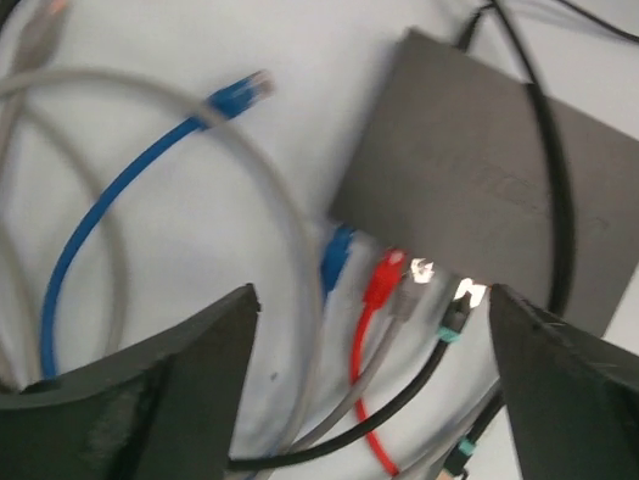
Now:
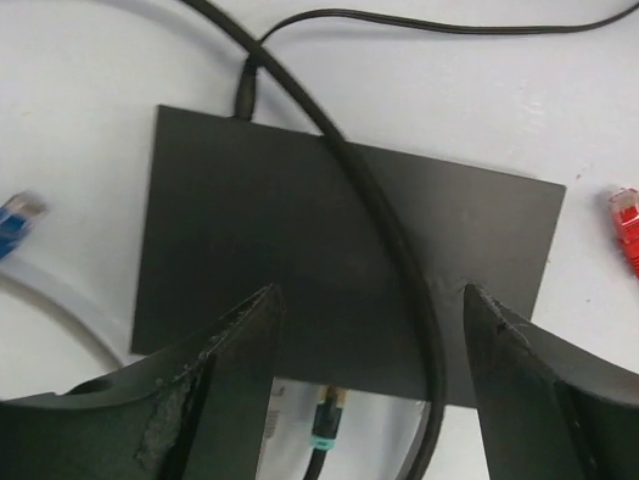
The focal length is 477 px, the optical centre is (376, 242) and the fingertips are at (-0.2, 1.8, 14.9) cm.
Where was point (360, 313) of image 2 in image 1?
[517, 227]
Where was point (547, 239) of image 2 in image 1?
out of view
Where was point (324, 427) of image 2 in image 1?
[452, 322]
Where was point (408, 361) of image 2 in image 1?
[542, 275]
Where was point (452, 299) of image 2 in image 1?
[586, 229]
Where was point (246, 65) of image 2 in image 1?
[480, 11]
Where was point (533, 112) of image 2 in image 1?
out of view
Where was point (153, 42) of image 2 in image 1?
out of view
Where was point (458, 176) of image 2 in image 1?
[614, 141]
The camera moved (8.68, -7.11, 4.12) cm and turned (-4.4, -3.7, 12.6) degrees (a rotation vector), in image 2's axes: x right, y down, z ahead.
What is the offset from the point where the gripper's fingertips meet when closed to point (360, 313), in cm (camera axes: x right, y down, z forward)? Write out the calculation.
Match in image 1: (517, 227)
Lens distortion: small
Without the rotation = (517, 227) rotated by (4.4, 3.7, -12.6) degrees = (541, 155)
Disparity in x = 541 − 360 = 181 px
Pixels from centre = 541 − 376 = 165 px
Depth = (focal length × move right − pixels from centre × move ahead) ÷ disparity = (477 × 8.68 − 165 × 4.12) ÷ 181 = (4140.36 − 679.8) ÷ 181 = 3460.56 ÷ 181 = 19.1 cm
Right of the camera = (x − centre x) × depth ÷ focal length = (360 − 376) × 19.1 ÷ 477 = -0.6 cm
Down from the camera = (y − centre y) × depth ÷ focal length = (313 − 242) × 19.1 ÷ 477 = 2.8 cm
From the fingertips = (right, down, depth) − fingertips = (-0.6, 2.8, 19.1) − (-0.2, 1.8, 14.9) = (-0.4, 1.0, 4.2) cm
Between the fingers? no
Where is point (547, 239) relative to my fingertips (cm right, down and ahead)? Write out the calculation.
Match in image 1: out of view, so can't triangulate
Estimated depth ≈ 19.1 cm
Right of the camera = (x − centre x) × depth ÷ focal length = (547 − 376) × 19.1 ÷ 477 = 6.8 cm
Down from the camera = (y − centre y) × depth ÷ focal length = (239 − 242) × 19.1 ÷ 477 = -0.1 cm
From the fingertips = (right, down, depth) − fingertips = (6.8, -0.1, 19.1) − (-0.2, 1.8, 14.9) = (7.0, -1.9, 4.2) cm
Between the fingers? no
